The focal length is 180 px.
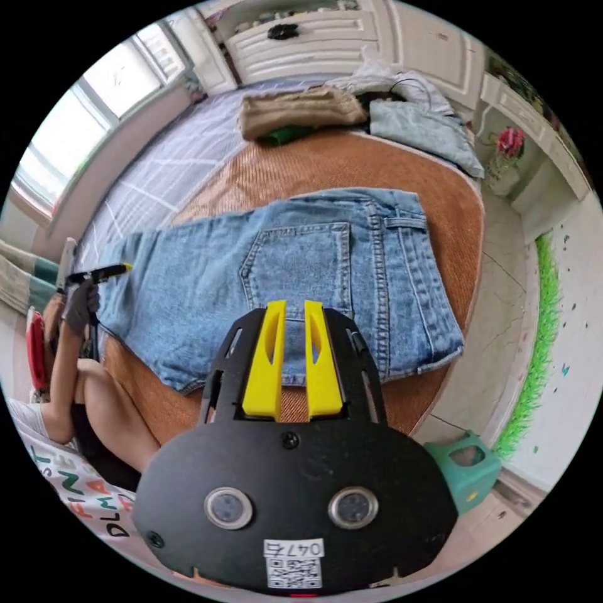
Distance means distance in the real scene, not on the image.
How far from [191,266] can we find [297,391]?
33.1 centimetres

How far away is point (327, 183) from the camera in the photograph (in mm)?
338

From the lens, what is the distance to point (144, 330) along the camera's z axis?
1.053 feet

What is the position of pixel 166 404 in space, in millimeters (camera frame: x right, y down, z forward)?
(-295, 208, 279)

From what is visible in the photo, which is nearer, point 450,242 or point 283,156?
point 450,242

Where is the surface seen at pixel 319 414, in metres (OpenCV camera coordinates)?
(0.006, 0.041, 0.061)

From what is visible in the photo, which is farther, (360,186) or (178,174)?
(178,174)

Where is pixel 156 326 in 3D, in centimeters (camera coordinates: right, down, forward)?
(-33.3, 4.3, 31.8)

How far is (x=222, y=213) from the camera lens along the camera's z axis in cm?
37.6

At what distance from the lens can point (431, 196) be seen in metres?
0.289

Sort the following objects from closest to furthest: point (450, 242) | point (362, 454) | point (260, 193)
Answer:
point (362, 454), point (450, 242), point (260, 193)

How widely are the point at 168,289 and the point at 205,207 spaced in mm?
243

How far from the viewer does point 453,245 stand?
0.267m

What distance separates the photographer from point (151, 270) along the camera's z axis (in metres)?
0.363

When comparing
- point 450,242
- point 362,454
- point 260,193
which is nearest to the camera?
point 362,454

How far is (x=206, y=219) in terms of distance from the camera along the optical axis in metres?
0.361

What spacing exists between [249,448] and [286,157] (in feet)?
1.839

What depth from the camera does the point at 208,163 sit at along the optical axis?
1.504ft

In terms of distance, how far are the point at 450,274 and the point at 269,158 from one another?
1.731ft

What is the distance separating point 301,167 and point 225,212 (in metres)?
0.217

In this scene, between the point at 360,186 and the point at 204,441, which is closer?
the point at 204,441

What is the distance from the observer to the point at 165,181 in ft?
1.669

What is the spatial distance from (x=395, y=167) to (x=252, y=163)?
0.385 metres
